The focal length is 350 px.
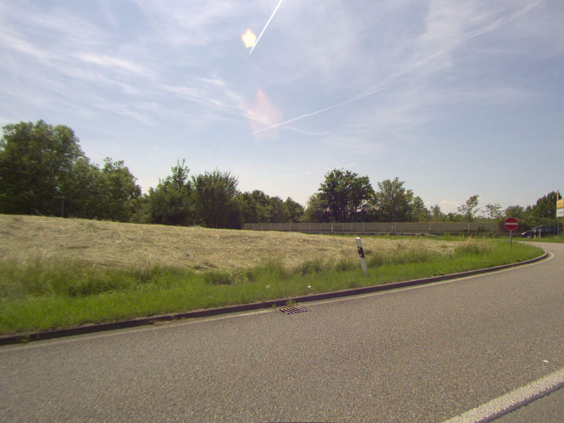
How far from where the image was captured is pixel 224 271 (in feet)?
30.0

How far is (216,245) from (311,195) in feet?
161

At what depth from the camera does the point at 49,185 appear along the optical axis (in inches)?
1282

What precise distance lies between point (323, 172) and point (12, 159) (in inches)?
1576

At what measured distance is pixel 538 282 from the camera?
25.3ft

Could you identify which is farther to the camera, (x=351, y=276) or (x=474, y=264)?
(x=474, y=264)

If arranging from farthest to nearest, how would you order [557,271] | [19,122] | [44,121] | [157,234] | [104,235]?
[44,121] → [19,122] → [157,234] → [104,235] → [557,271]

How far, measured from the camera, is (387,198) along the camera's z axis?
60.7 meters

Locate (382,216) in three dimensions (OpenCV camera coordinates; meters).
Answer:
(17.14, 0.76, 57.87)

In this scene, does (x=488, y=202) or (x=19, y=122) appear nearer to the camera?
(x=19, y=122)

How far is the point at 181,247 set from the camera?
10899mm

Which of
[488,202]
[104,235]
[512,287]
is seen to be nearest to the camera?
[512,287]

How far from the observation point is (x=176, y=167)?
4112cm

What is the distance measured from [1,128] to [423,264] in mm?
38448

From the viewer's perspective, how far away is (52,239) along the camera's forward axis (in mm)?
9928

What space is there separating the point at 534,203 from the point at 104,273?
79.7 metres

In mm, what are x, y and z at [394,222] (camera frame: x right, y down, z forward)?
(17115, 1561, 51839)

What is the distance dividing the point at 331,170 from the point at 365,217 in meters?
9.90

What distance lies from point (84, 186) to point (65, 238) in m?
27.2

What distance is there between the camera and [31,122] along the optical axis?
111ft

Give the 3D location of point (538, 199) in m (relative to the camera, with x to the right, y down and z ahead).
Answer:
(49.90, -2.25, 64.47)

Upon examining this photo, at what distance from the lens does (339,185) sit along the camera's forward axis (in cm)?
5598

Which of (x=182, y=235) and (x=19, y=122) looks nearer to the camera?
(x=182, y=235)
